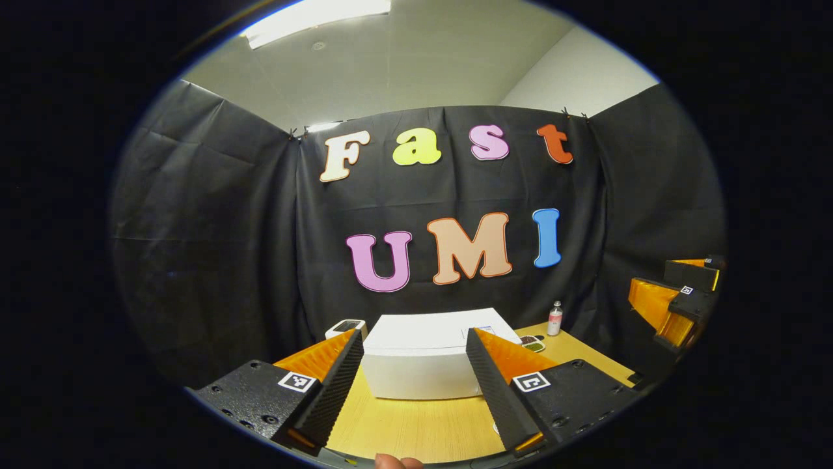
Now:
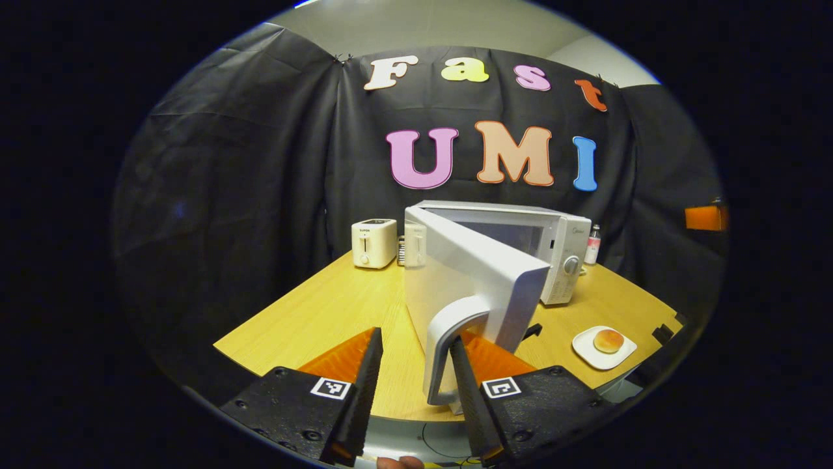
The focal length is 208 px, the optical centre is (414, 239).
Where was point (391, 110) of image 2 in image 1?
[347, 210]
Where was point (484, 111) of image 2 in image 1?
[437, 203]
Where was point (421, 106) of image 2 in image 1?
[375, 205]
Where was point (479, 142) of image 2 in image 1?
[432, 244]
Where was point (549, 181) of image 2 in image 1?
[507, 269]
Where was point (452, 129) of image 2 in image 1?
[405, 232]
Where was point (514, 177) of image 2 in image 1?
[470, 274]
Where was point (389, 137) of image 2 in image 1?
[349, 241]
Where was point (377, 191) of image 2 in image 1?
[346, 293]
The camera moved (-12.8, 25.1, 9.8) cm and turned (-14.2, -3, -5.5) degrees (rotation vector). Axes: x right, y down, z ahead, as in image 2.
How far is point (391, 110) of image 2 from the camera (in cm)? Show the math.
In image 1: (347, 210)
Lens distortion: too large to triangulate
Depth ≈ 75.2 cm
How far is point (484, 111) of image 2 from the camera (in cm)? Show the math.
In image 1: (437, 203)
Lens distortion: too large to triangulate
Depth ≈ 68.4 cm
